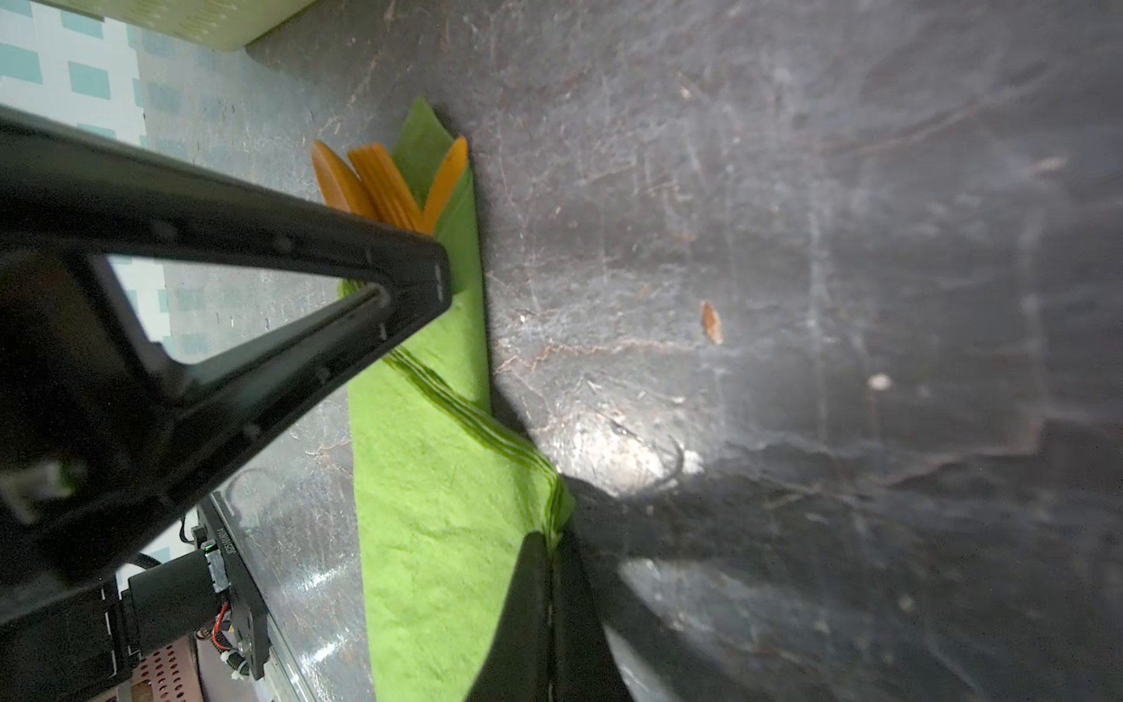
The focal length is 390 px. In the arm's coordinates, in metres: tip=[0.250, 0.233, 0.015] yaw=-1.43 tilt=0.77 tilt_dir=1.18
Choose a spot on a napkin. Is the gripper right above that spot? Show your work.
Napkin: pixel (437, 487)
Spot straight below the gripper: (562, 549)
Gap right in the picture: about -0.045 m
Gap up in the picture: about 0.004 m
Picture right, in the arm's axes = (cos(yaw), sin(yaw)) = (cos(-1.43), sin(-1.43)) = (0.140, -0.990)
Picture up, in the arm's axes = (-sin(yaw), cos(yaw)) = (0.990, 0.140)
Move = gap right * picture right + gap up * picture up = -0.045 * (0.140, -0.990) + 0.004 * (0.990, 0.140) = (-0.002, 0.045) m
Target = tip + move = (0.250, 0.233) + (-0.002, 0.045) = (0.248, 0.278) m
Distance to move = sqrt((-0.002)^2 + 0.045^2) = 0.045 m
Lined up (within 0.02 m)? 0.045 >= 0.02, so no
